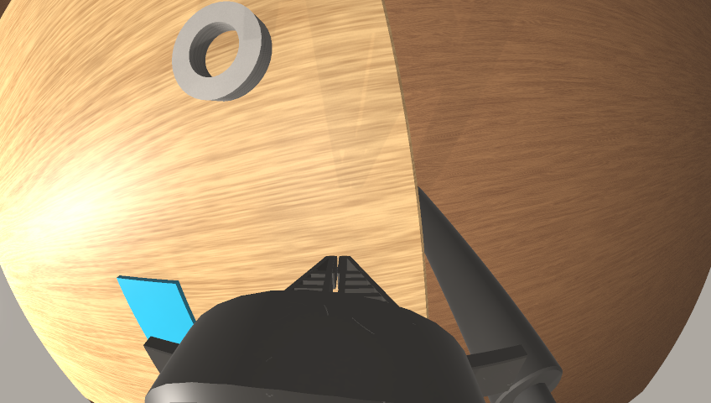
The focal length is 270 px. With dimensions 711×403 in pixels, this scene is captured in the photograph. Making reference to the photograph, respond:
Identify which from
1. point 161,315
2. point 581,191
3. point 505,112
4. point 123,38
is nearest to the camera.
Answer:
point 123,38

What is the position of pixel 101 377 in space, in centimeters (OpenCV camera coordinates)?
(-44.9, 31.1, 25.9)

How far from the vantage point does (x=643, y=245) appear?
102.2 cm

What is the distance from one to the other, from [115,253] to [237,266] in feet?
0.442

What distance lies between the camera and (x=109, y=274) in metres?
0.184

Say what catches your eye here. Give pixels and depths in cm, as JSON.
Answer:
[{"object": "tile", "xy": [158, 306], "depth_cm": 18.5}]

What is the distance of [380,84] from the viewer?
0.141 m

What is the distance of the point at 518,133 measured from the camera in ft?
2.830

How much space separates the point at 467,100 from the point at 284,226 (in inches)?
34.27

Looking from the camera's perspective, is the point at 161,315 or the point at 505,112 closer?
the point at 161,315

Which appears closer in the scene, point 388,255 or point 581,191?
point 388,255

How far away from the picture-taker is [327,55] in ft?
0.447

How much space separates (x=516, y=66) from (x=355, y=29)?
0.965m

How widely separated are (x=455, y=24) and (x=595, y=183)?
3.068 feet

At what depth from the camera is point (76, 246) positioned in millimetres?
177

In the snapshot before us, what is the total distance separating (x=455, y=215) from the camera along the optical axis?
95.7 centimetres

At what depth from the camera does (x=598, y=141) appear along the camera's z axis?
856 millimetres

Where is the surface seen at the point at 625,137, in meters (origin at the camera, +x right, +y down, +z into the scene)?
(1.321, -0.313, 0.841)
